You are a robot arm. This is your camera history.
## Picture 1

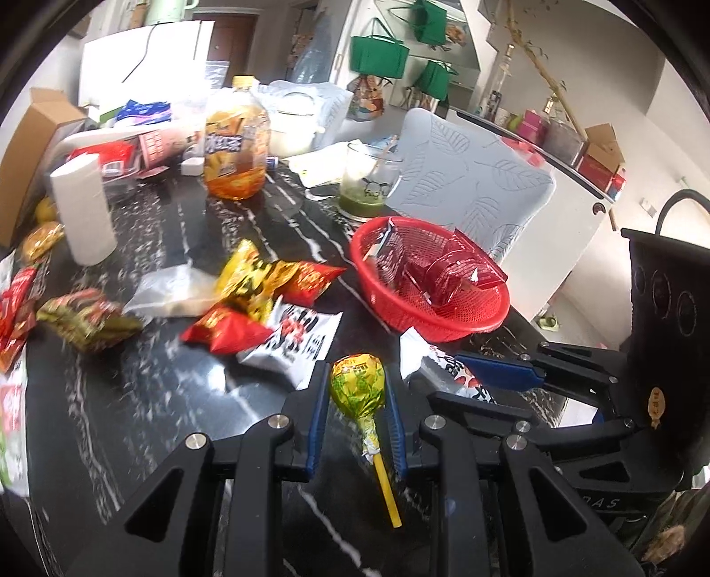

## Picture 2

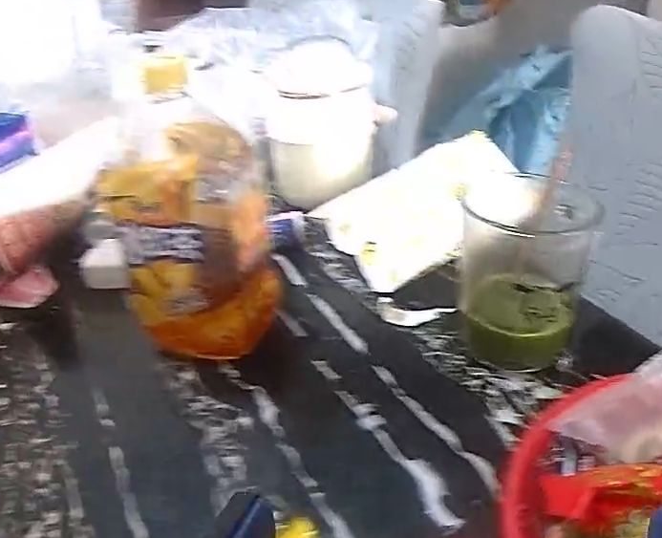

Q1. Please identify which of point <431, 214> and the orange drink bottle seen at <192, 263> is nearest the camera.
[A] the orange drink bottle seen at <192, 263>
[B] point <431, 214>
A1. A

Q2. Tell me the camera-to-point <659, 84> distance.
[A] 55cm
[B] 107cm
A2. A

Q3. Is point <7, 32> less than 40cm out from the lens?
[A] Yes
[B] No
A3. B

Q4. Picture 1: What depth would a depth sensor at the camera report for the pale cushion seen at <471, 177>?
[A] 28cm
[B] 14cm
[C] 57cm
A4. C

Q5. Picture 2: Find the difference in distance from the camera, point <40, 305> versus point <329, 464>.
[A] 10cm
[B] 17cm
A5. B

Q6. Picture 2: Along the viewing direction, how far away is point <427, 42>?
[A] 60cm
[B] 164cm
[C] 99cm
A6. A

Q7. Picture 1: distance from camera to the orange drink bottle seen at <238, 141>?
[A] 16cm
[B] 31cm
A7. B

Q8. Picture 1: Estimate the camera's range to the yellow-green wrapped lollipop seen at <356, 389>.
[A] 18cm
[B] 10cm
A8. B

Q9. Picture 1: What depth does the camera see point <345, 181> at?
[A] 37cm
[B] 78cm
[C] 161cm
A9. A

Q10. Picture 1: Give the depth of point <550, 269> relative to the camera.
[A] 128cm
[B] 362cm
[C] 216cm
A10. A

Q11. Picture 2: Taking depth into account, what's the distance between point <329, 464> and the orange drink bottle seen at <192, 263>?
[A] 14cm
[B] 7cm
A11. A

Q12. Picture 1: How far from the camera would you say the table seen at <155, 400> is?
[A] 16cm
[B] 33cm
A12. A

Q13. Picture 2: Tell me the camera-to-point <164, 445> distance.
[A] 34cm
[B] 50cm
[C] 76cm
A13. A

